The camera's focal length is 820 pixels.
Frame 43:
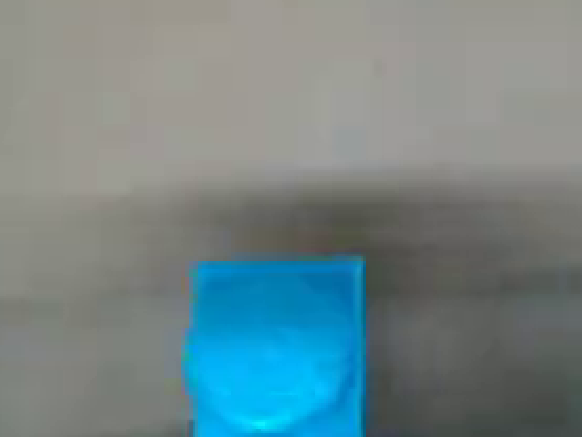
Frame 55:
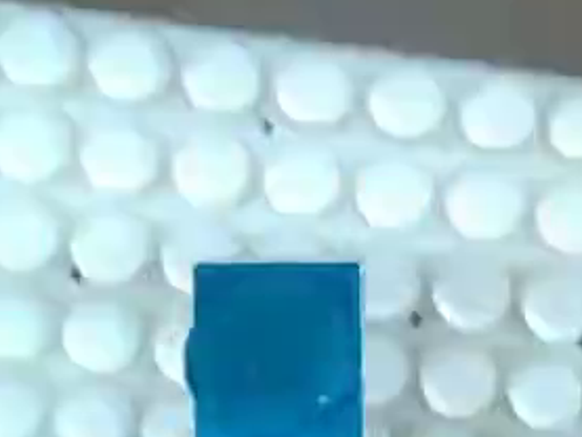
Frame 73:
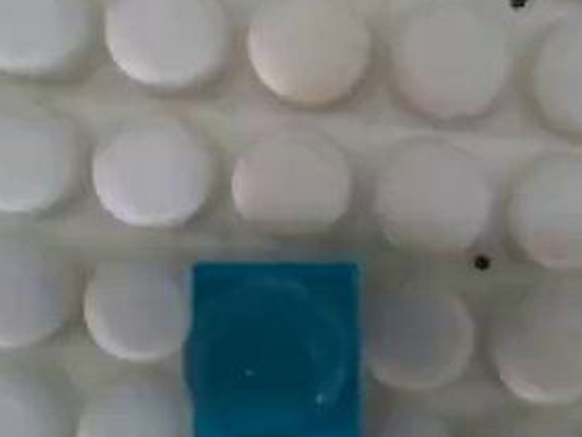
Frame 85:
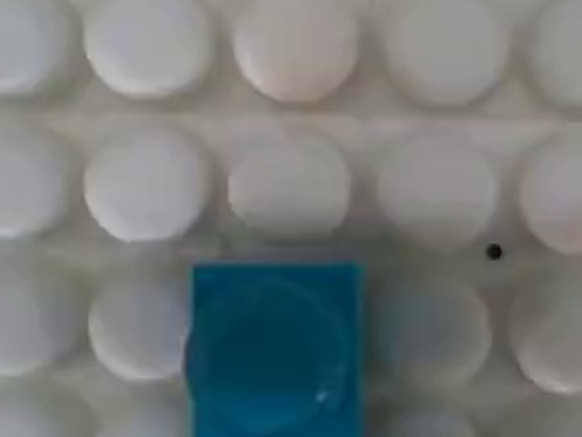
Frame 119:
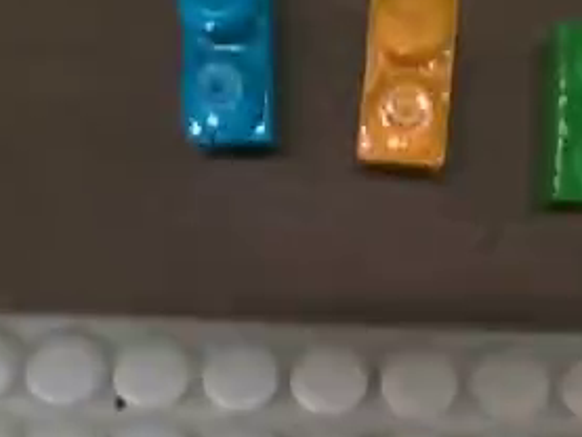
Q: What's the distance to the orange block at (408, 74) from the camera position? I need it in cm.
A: It's 27.1 cm away.
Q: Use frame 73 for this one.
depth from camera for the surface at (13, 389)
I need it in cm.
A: Estimated at 19.3 cm.
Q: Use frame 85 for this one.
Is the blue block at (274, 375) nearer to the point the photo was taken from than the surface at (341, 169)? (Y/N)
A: Y
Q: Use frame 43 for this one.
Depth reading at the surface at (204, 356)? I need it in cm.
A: About 12.9 cm from the camera.
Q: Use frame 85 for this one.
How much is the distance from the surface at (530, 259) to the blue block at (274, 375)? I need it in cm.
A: Approximately 7.8 cm.
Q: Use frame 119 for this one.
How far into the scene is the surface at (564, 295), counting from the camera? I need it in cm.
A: 30.9 cm or so.
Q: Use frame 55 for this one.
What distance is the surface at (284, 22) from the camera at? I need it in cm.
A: Around 30.8 cm.
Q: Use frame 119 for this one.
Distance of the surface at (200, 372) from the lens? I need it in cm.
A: Estimated at 28.9 cm.
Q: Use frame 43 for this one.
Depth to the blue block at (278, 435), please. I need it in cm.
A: The camera is 13.0 cm from the blue block at (278, 435).
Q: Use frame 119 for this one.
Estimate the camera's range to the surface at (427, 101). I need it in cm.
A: I'd say 26.9 cm.
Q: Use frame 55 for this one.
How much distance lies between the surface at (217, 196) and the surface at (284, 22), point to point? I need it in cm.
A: About 7.5 cm, straight-line.
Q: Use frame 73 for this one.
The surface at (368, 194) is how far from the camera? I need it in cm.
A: 18.5 cm, roughly.
